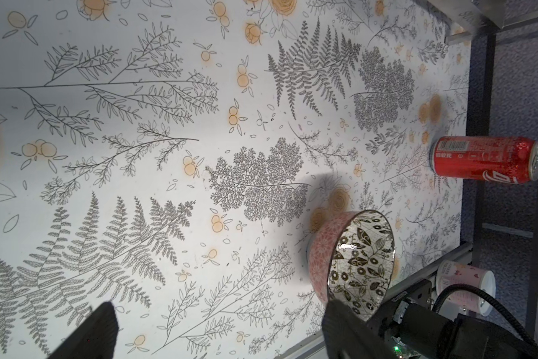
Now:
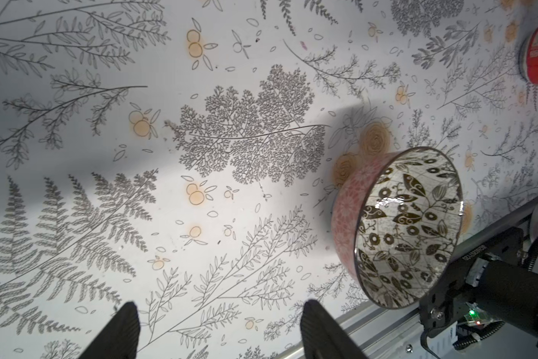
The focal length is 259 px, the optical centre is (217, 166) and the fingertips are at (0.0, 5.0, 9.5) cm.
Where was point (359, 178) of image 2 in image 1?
[332, 226]
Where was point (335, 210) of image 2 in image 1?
[312, 249]
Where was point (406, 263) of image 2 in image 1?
[356, 295]
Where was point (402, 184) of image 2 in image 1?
[355, 235]
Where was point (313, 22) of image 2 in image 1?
[307, 113]
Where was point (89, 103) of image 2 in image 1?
[159, 146]
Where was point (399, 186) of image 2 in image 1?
[354, 236]
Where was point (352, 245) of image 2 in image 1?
[326, 274]
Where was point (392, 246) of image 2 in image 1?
[346, 282]
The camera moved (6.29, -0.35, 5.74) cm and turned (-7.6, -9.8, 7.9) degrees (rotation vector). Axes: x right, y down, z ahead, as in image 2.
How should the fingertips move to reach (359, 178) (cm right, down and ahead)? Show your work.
Match in image 1: (332, 226)
Lens distortion: small
Without the rotation = (332, 226) rotated by (7.6, 9.8, -7.9) degrees = (393, 174)
Shift in x = 393 - 359 = 34 px
Pixels from centre = 393 - 217 = 176 px
Depth = (focal length * move right - pixels from centre * move ahead) / shift = (259 * 6.29 - 176 * 5.74) / 34 = (1629.11 - 1010.24) / 34 = 618.87 / 34 = 18.2 cm
Right of the camera = (x - centre x) * depth / focal length = (359 - 217) * 18.2 / 259 = 10.0 cm
Down from the camera = (y - centre y) * depth / focal length = (178 - 166) * 18.2 / 259 = 0.8 cm
From the fingertips = (right, down, depth) - fingertips = (10.0, 0.8, 18.2) - (0.0, 5.0, 9.5) = (10.0, -4.2, 8.7) cm
Between the fingers? no
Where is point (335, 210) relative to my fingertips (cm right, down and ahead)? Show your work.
Match in image 1: (312, 249)
Lens distortion: small
Without the rotation = (312, 249) rotated by (7.6, 9.8, -7.9) degrees = (371, 200)
Shift in x = 371 - 335 = 36 px
Pixels from centre = 371 - 217 = 154 px
Depth = (focal length * move right - pixels from centre * move ahead) / shift = (259 * 6.29 - 154 * 5.74) / 36 = (1629.11 - 883.96) / 36 = 745.15 / 36 = 20.7 cm
Right of the camera = (x - centre x) * depth / focal length = (335 - 217) * 20.7 / 259 = 9.4 cm
Down from the camera = (y - centre y) * depth / focal length = (210 - 166) * 20.7 / 259 = 3.5 cm
From the fingertips = (right, down, depth) - fingertips = (9.4, 3.5, 20.7) - (0.0, 5.0, 9.5) = (9.4, -1.5, 11.2) cm
Between the fingers? no
